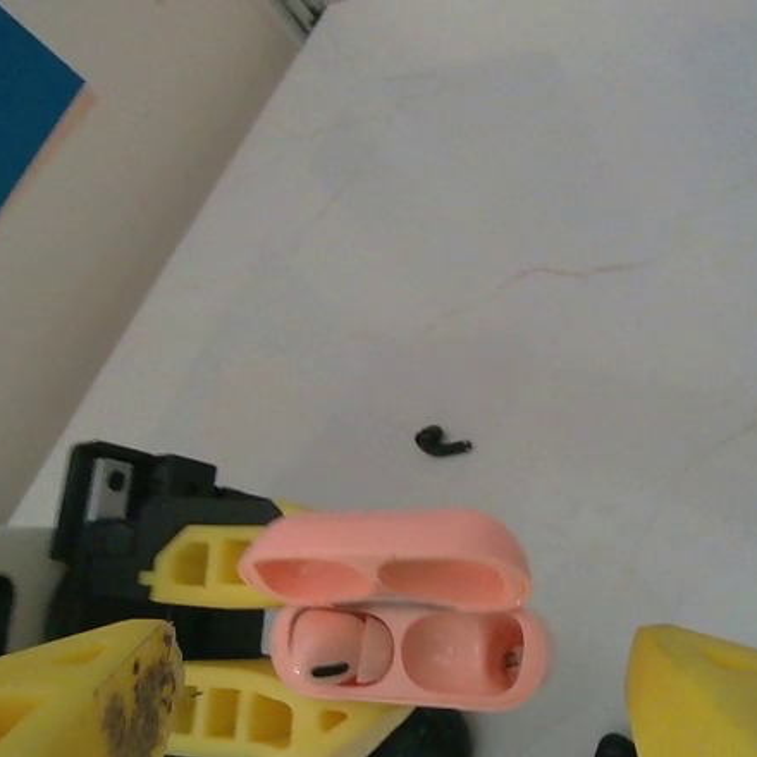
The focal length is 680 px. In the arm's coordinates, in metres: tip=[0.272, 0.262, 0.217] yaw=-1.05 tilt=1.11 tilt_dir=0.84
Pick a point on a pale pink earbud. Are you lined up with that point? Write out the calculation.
Pale pink earbud: at (336, 646)
Where the gripper would land if it went straight down: (529, 699)
Gap right in the image ≈ -0.035 m
Gap up in the image ≈ 0.011 m
Image right, in the arm's axes = (cos(yaw), sin(yaw)) = (cos(-1.05), sin(-1.05)) = (0.498, -0.867)
Image up, in the arm's axes = (-sin(yaw), cos(yaw)) = (0.867, 0.498)
Move = gap right × image right + gap up × image up = -0.035 × (0.498, -0.867) + 0.011 × (0.867, 0.498) = (-0.008, 0.036) m
Target = tip + move = (0.272, 0.262) + (-0.008, 0.036) = (0.264, 0.298) m
Distance to move = √((-0.008)² + 0.036²) = 0.037 m
Lined up (within 0.02 m)? 0.037 ≥ 0.02, so no
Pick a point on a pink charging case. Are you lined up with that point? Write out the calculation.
Pink charging case: at (401, 615)
Where the gripper would land if it went straight down: (529, 699)
Gap right in the image ≈ -0.022 m
Gap up in the image ≈ 0.016 m
Image right, in the arm's axes = (cos(yaw), sin(yaw)) = (cos(-1.05), sin(-1.05)) = (0.498, -0.867)
Image up, in the arm's axes = (-sin(yaw), cos(yaw)) = (0.867, 0.498)
Move = gap right × image right + gap up × image up = -0.022 × (0.498, -0.867) + 0.016 × (0.867, 0.498) = (0.003, 0.027) m
Target = tip + move = (0.272, 0.262) + (0.003, 0.027) = (0.275, 0.289) m
Distance to move = √(0.003² + 0.027²) = 0.027 m
Lined up (within 0.02 m)? 0.027 ≥ 0.02, so no
